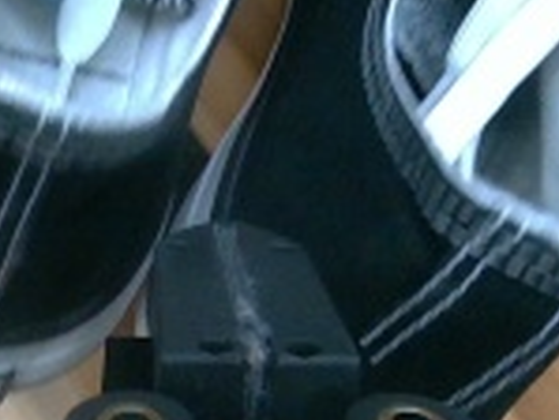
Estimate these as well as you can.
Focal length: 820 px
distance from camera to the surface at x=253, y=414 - 8 centimetres
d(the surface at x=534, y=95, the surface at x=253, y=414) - 10 centimetres
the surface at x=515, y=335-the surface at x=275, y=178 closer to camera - the surface at x=515, y=335
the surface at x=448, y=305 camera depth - 11 centimetres
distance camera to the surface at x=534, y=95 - 16 centimetres
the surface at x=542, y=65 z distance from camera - 16 centimetres
